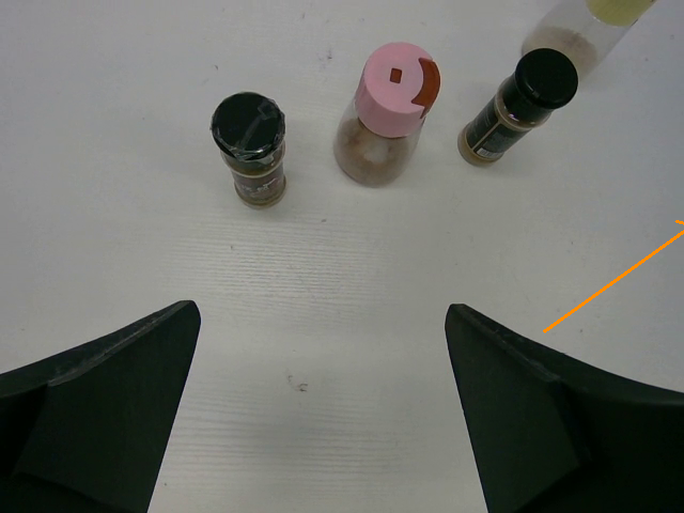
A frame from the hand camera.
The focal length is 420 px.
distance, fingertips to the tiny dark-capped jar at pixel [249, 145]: 12.1 cm
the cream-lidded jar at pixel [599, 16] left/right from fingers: Right 19.2 cm
